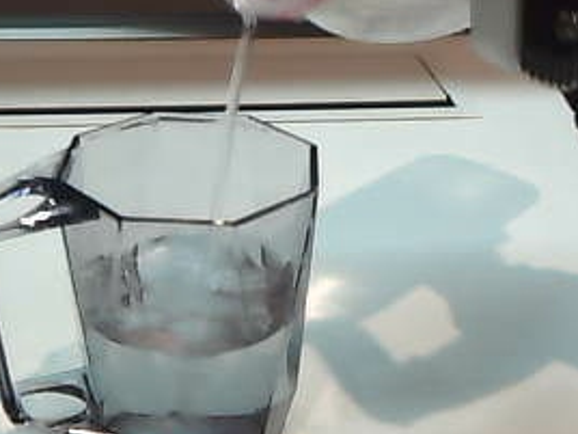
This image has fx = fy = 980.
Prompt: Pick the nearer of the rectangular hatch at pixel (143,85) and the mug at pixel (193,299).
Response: the mug

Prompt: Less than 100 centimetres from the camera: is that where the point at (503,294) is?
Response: yes

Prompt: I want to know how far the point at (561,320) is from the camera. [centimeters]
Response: 41.6 centimetres

